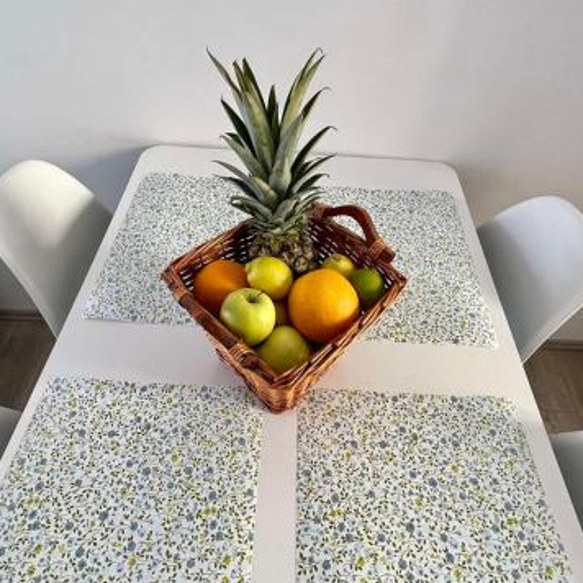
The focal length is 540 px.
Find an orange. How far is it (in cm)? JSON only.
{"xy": [323, 305], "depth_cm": 58.2}
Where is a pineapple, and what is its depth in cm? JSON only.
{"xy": [274, 162], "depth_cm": 64.7}
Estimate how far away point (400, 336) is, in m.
0.775
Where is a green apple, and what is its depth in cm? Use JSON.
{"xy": [248, 315], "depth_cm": 56.8}
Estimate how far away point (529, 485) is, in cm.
63.0
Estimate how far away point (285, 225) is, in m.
0.668
